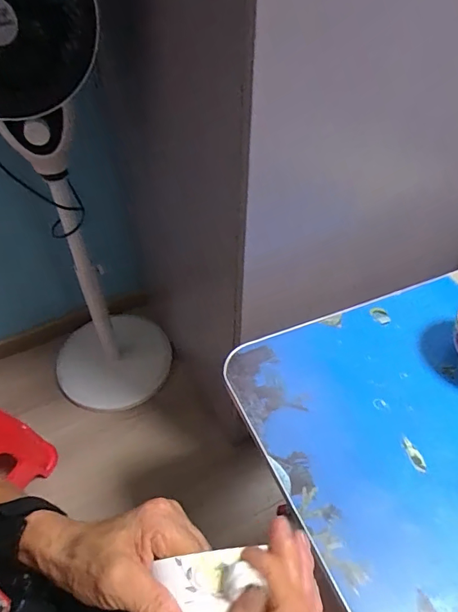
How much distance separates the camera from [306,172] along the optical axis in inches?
27.05

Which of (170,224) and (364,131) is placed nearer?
(364,131)

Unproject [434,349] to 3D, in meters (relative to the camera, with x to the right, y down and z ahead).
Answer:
(0.264, 0.058, 0.597)

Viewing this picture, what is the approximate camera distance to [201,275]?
1.14 meters

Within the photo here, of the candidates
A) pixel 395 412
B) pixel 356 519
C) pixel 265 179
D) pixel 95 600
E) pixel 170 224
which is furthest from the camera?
pixel 170 224

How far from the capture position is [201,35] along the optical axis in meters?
0.65

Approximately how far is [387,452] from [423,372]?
0.402 feet

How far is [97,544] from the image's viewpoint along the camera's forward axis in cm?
28.4

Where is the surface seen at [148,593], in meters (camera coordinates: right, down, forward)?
(-0.051, 0.180, 0.267)

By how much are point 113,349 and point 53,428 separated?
0.24 meters

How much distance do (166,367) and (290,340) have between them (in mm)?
589

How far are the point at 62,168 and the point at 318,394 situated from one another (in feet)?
1.74

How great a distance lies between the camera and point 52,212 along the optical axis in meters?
0.78

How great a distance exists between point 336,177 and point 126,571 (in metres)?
0.60

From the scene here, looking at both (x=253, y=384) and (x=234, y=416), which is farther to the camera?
(x=234, y=416)

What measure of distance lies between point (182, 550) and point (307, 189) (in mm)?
565

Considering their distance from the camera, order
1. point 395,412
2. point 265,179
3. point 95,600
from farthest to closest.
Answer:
point 265,179 → point 395,412 → point 95,600

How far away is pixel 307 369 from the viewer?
0.57 metres

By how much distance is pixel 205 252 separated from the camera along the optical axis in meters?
1.08

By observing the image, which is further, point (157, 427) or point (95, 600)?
point (157, 427)

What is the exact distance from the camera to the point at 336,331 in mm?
615

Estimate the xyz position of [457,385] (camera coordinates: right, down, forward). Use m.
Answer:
(0.278, 0.100, 0.564)

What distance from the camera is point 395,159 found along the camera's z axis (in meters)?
0.68
